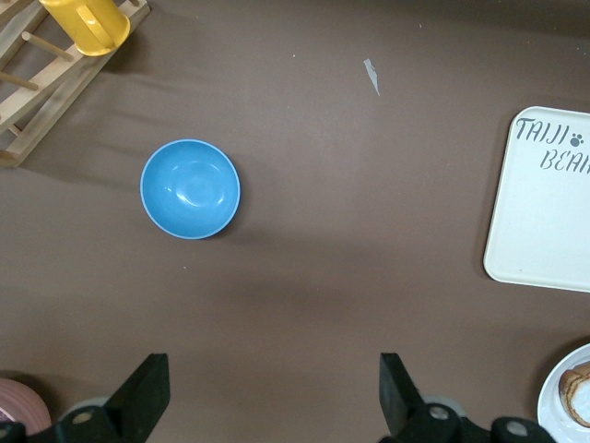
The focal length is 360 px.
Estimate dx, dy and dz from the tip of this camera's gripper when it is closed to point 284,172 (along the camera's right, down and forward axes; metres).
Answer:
(-0.010, -0.142, 0.369)

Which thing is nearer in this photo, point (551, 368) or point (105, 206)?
point (105, 206)

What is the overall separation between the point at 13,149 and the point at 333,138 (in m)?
0.46

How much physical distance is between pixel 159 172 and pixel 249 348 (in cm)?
30.4

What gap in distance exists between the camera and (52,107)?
1.644 ft

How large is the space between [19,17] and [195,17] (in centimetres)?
23.0

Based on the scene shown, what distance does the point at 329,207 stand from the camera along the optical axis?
0.54 meters

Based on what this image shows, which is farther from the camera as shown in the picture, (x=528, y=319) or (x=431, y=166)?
(x=528, y=319)

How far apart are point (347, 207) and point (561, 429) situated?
1.679ft

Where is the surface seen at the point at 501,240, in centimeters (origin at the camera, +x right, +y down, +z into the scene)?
(31.5, 2.2, 54.8)

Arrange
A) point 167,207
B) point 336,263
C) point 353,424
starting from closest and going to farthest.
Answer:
point 167,207 < point 336,263 < point 353,424

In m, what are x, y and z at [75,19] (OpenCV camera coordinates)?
(-0.254, -0.235, 0.403)

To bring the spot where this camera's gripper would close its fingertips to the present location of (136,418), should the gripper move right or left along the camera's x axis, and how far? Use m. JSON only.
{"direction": "left", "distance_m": 0.045}

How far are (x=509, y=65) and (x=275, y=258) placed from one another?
44.7 cm

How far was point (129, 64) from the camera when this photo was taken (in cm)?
51.0

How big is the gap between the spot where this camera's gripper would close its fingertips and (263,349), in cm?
43.1

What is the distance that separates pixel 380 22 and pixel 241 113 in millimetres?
236

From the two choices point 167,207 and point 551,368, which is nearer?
point 167,207

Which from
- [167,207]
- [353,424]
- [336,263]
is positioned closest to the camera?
[167,207]

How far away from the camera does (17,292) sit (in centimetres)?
55.6

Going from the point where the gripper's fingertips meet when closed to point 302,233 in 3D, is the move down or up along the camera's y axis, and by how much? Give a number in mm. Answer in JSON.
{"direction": "up", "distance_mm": 52}

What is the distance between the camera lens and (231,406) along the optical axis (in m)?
0.58

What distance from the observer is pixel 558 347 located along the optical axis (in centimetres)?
57.6

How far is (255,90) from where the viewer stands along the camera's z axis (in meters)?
0.52

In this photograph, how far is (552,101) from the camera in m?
0.52

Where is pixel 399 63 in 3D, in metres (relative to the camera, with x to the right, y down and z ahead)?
(0.147, -0.235, 0.513)

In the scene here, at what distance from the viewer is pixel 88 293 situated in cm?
55.7
